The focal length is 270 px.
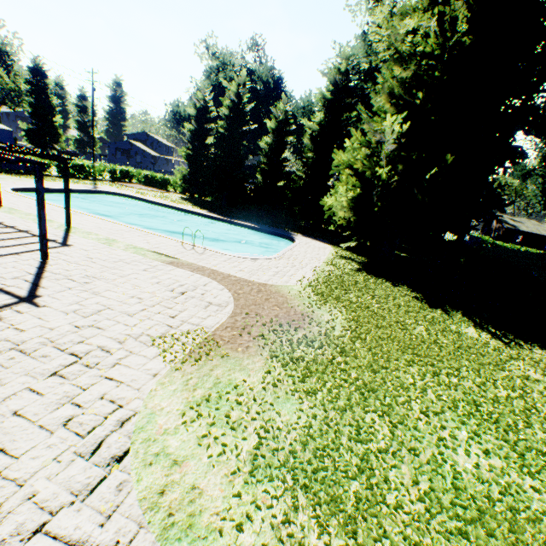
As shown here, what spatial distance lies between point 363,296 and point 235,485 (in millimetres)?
9648

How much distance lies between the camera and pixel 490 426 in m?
5.78

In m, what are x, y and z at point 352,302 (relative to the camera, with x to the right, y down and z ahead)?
(3.20, 1.18, 10.96)

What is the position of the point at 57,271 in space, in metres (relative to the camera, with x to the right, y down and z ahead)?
(-6.84, -0.04, 8.67)

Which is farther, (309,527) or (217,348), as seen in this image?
(217,348)

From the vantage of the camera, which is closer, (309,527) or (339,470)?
(309,527)

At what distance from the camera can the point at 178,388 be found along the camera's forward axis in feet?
16.9

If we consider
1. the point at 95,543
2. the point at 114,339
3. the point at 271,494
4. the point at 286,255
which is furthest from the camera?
the point at 286,255

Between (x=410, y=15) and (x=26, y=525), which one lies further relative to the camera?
(x=410, y=15)

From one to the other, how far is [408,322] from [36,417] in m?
10.7

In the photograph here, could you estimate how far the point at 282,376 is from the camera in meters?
6.06

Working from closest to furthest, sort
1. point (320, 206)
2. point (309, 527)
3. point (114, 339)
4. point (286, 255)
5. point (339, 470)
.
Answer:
point (309, 527), point (339, 470), point (114, 339), point (286, 255), point (320, 206)

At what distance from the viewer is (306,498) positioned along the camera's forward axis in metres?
3.75

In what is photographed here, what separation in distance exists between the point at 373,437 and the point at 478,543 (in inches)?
68.3

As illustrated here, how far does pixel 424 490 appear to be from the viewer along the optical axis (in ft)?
13.6

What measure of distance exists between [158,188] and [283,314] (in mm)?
36031

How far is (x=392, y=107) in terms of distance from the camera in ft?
54.2

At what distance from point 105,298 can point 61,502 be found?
5.43 meters

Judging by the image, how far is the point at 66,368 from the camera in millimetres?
5098

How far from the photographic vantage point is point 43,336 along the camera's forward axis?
578 cm

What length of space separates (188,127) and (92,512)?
35.2 metres

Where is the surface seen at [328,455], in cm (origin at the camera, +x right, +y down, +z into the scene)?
(91, 296, 444)

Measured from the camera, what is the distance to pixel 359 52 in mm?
32312
